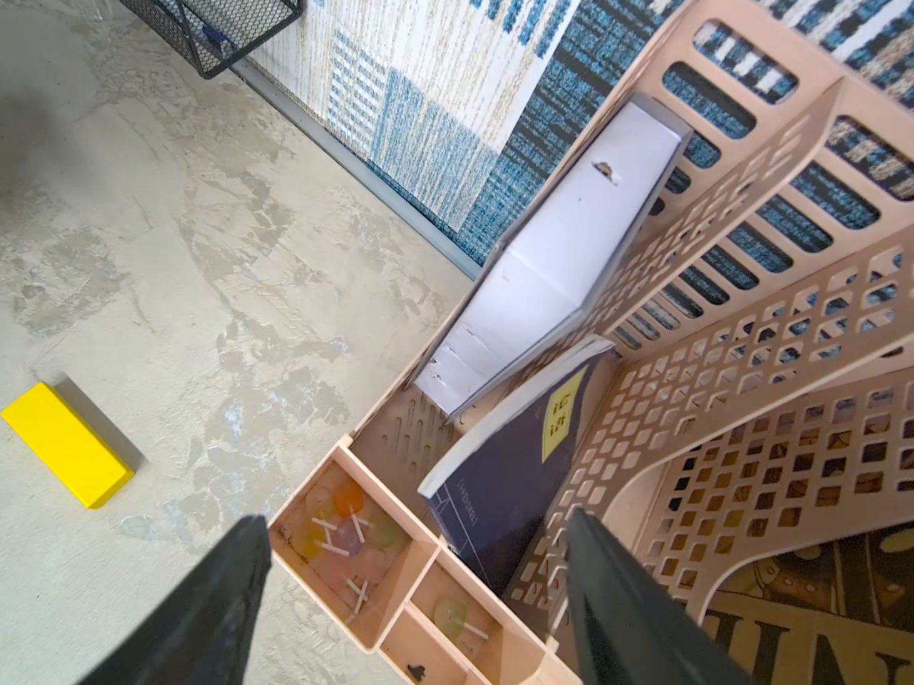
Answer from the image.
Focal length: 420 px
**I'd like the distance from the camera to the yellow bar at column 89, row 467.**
About 291 mm.

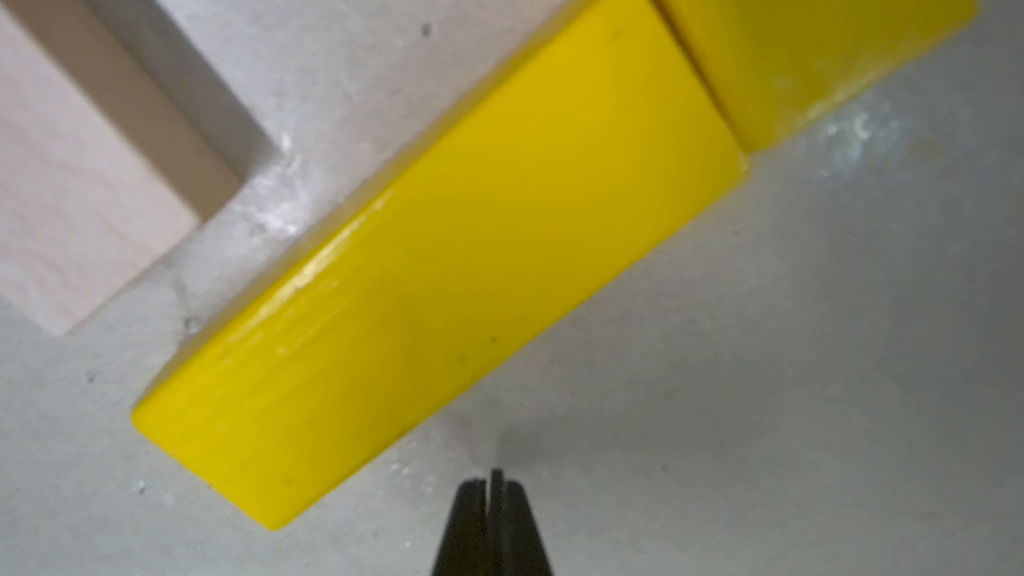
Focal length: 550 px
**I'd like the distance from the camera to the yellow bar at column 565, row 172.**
About 70 mm.

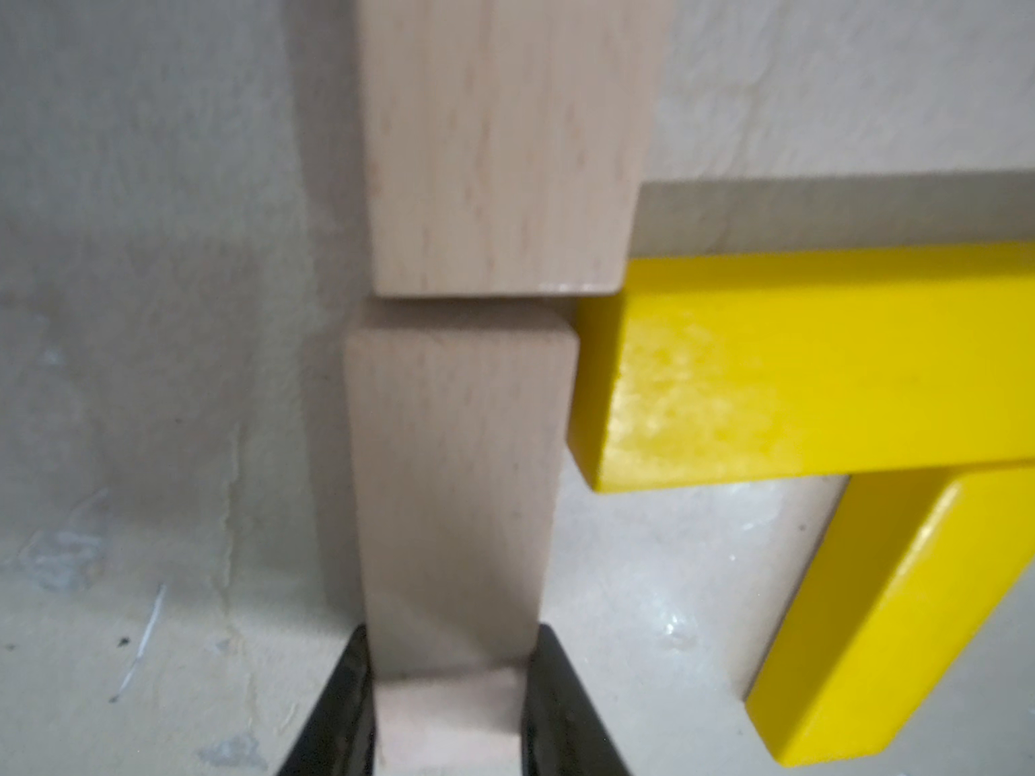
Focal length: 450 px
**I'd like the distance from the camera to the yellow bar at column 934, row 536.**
About 76 mm.

